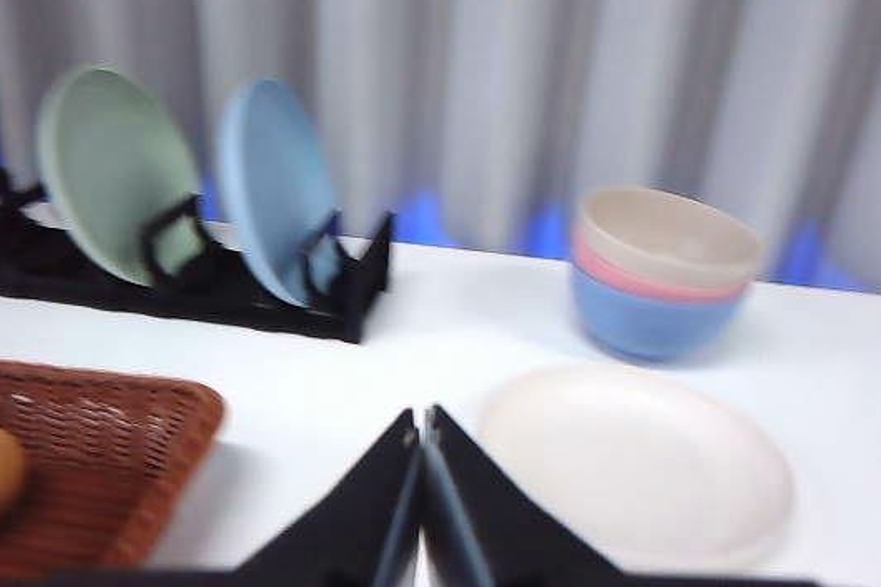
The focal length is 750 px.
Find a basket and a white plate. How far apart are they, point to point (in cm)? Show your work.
Basket: at (77, 416), depth ≈ 45.0 cm
White plate: at (634, 464), depth ≈ 50.3 cm
Difference in the image plane ≈ 35.0 cm
Depth difference = 50.3 − 45.0 = 5.3 cm
Distance = √(difference in the image plane² + depth difference²) = √(35.0² + 5.3²) = 35.4 cm
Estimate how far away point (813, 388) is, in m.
0.613
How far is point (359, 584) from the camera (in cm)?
7.3
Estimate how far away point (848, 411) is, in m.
0.586
